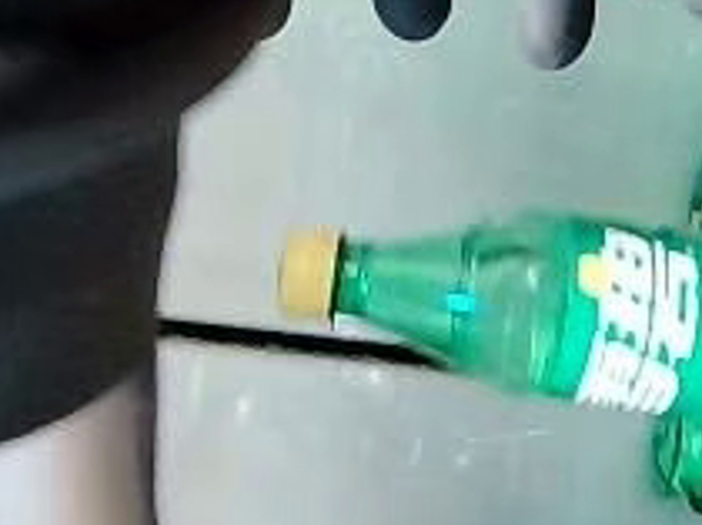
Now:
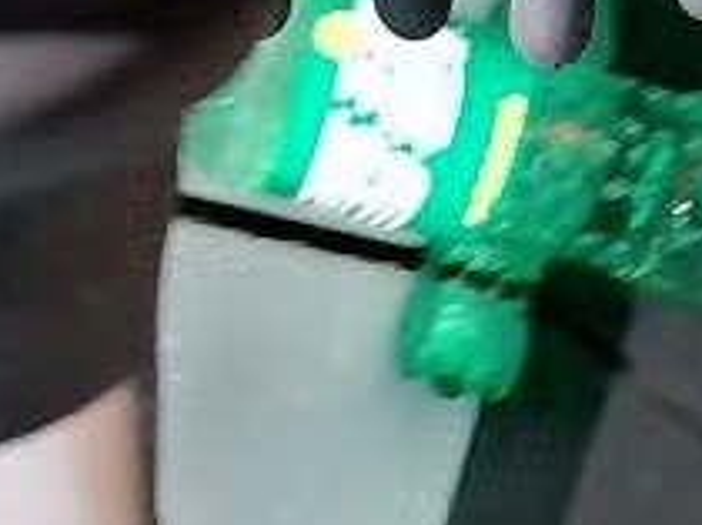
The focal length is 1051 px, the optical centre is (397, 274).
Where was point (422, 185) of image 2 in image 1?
[675, 375]
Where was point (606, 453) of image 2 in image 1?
out of view
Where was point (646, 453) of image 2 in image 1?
out of view
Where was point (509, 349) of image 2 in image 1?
out of view
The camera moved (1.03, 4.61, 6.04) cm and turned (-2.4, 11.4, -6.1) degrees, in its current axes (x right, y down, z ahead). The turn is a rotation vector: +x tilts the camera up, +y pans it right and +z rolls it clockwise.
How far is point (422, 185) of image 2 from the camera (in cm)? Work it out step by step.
In image 1: (675, 375)
Lens distortion: small
With the camera's turn undone = (675, 375) rotated by (2.4, -11.4, 6.1) degrees = (450, 345)
Shift in y = 345 − 185 = 160 px
Pixels from centre = 345 − 274 = 71 px
Depth = (focal length × move down − pixels from centre × move ahead) / shift = (1051 × 4.61 − 71 × 6.04) / 160 = (4845.11 − 428.84) / 160 = 4416.27 / 160 = 27.6 cm
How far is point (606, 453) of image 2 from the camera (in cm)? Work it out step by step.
In image 1: out of view, so can't triangulate
Estimated depth ≈ 37.6 cm
